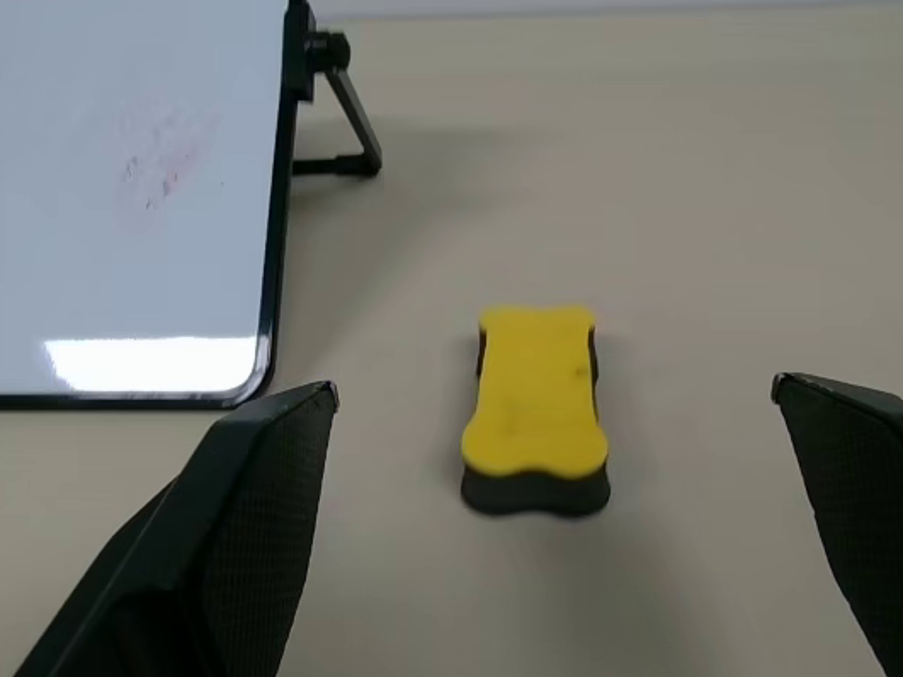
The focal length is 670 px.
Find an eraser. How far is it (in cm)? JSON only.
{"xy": [536, 405], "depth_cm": 20.0}
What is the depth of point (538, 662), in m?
0.160
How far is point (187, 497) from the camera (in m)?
0.065
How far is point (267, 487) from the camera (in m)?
0.075
